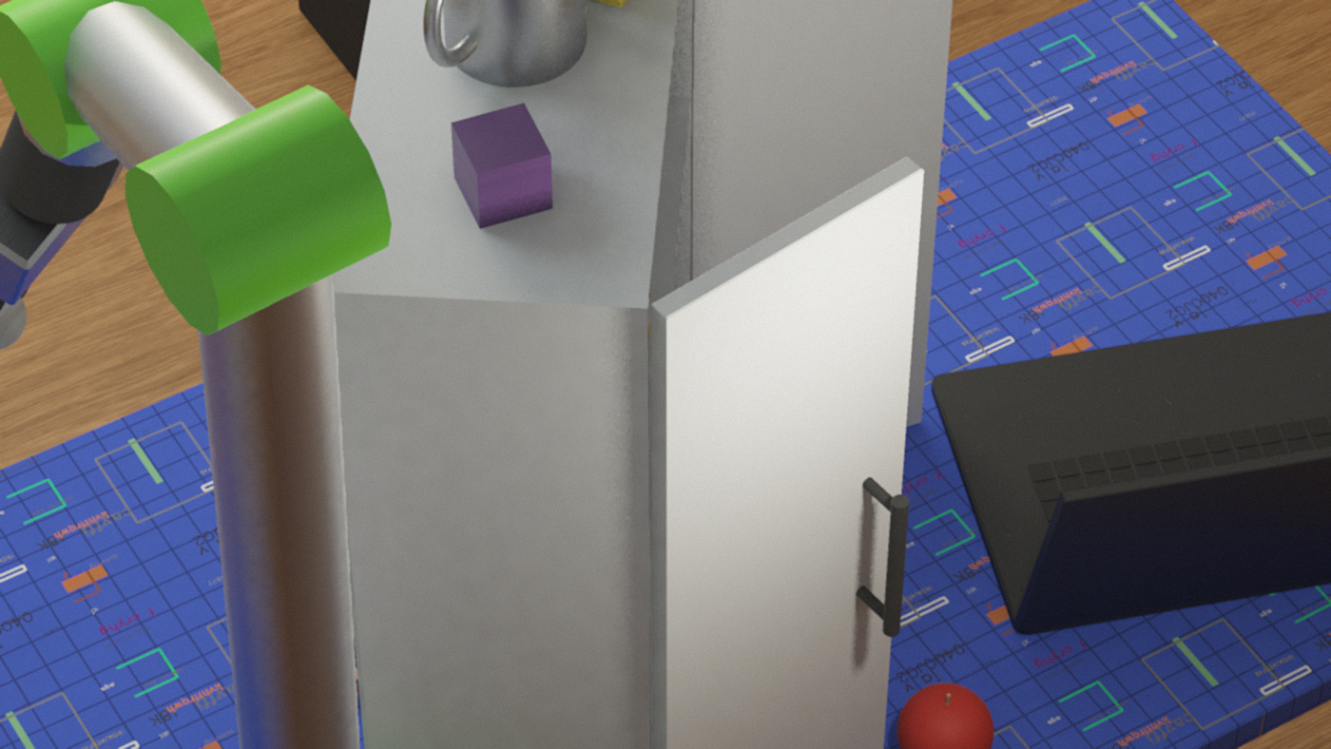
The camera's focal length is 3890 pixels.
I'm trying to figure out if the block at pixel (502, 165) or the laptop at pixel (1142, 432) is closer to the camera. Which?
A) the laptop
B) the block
B
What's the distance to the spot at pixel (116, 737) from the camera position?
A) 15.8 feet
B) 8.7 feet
B
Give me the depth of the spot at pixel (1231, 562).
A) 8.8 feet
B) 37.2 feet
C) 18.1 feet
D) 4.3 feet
A
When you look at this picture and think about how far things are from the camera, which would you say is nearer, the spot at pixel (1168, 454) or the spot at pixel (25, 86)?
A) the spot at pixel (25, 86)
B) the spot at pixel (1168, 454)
A
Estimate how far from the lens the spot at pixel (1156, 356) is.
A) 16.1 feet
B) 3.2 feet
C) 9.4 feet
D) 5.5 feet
C
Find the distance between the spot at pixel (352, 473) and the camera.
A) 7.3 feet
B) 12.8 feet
A
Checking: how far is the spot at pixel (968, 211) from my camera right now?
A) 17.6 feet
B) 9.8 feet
B
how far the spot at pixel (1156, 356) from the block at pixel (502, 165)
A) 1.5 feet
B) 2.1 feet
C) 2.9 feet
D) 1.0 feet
C
